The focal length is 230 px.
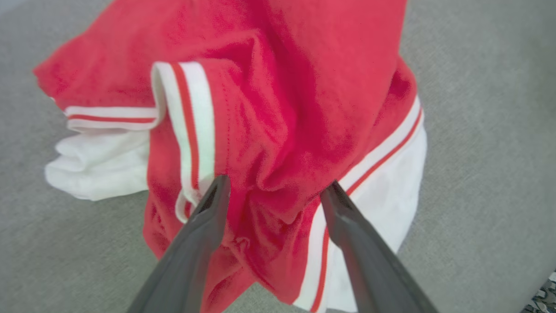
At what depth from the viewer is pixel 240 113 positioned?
0.332 ft

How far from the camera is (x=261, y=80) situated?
0.105 meters

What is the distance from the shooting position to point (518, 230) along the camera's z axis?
0.200 meters

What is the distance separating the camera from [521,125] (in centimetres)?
20.9

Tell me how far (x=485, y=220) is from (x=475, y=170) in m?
0.043

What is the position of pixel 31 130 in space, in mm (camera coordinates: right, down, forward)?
(-176, -18, 150)

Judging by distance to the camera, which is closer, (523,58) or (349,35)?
(349,35)

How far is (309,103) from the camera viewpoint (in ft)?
0.334

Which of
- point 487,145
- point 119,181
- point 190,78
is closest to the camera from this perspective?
point 190,78

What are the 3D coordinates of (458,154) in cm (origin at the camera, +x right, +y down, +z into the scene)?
(15.3, -0.1, 18.9)

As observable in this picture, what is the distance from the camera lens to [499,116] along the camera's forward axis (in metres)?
0.203

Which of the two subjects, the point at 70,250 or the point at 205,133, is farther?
the point at 70,250

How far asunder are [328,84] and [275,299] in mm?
144

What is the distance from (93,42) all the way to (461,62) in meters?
0.283

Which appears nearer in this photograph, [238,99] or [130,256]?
[238,99]

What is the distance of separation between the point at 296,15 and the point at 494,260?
0.835ft

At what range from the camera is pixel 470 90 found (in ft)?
0.652

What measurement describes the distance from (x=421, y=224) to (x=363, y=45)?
0.151 m

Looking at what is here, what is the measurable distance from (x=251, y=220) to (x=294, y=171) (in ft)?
0.113

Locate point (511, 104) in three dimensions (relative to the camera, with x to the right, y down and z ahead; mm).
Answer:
(226, -50, 208)

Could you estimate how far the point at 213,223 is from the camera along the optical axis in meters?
0.078

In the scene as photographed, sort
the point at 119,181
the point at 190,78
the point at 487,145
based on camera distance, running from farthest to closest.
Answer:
1. the point at 487,145
2. the point at 119,181
3. the point at 190,78

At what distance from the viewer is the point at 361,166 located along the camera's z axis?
0.410ft
